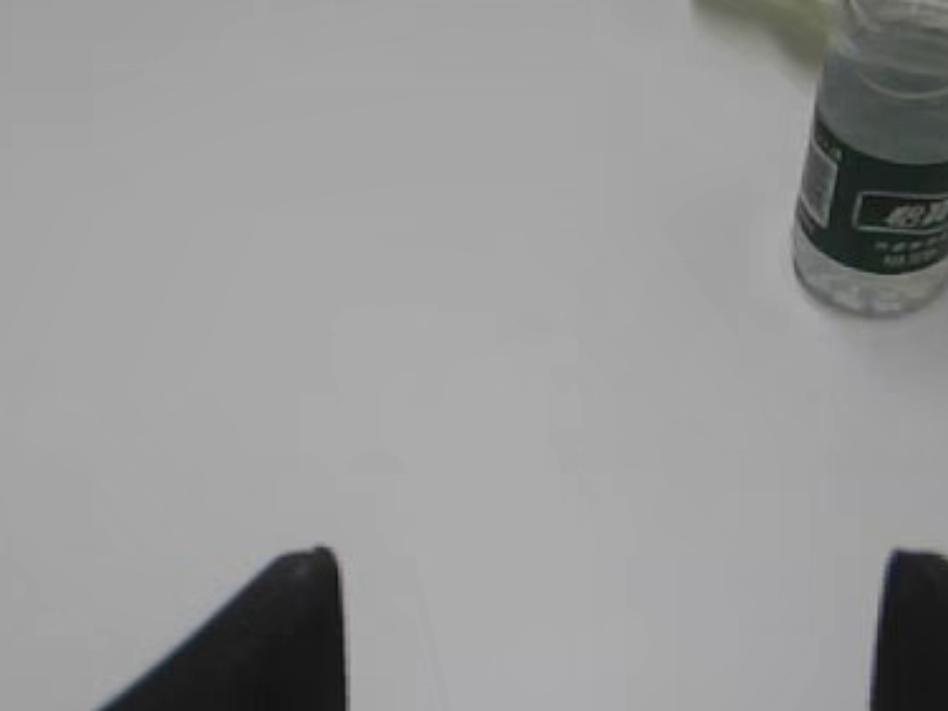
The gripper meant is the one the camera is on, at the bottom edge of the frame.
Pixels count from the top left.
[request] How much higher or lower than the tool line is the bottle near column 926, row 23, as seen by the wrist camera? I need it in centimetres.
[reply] Up by 2.3 centimetres.
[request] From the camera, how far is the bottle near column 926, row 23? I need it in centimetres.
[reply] 36.2 centimetres.
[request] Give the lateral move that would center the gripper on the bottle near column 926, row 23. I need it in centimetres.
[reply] Right by 9.7 centimetres.
